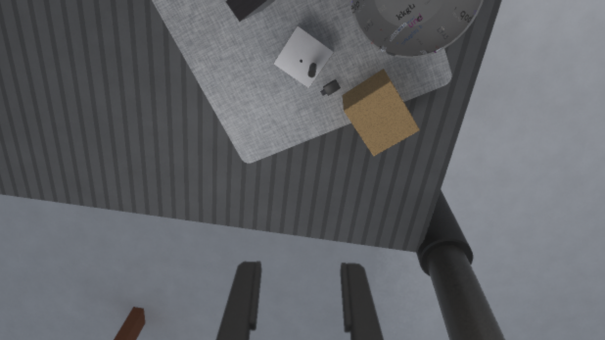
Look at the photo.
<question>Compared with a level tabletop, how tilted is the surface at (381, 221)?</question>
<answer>about 0°</answer>
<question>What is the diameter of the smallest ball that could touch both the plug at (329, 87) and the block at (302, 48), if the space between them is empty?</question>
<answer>about 19 mm</answer>
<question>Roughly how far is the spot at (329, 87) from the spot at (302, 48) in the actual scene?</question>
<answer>about 75 mm</answer>
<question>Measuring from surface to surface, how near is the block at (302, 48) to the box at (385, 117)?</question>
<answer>about 50 mm</answer>
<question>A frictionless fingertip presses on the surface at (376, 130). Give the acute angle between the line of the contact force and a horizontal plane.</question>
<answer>about 90°</answer>
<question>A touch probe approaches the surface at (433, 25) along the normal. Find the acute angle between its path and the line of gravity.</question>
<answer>about 43°</answer>
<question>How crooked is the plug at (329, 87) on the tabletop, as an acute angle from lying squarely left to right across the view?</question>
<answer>about 33°</answer>
